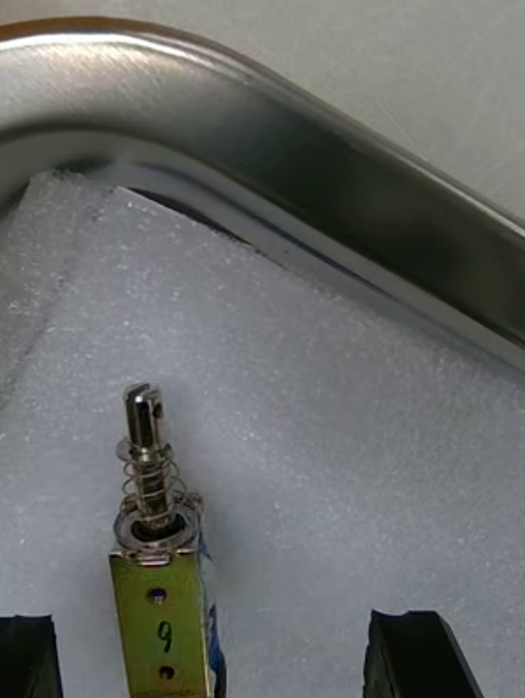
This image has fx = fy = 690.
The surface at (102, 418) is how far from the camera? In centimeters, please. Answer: around 11.3 centimeters
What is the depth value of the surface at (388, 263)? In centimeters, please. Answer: around 7.8 centimeters
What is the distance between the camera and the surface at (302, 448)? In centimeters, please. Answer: around 11.7 centimeters
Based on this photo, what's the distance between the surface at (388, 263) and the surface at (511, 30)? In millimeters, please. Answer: around 47 millimeters
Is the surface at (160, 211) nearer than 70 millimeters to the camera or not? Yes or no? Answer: no
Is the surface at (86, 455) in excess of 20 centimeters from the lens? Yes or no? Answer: no
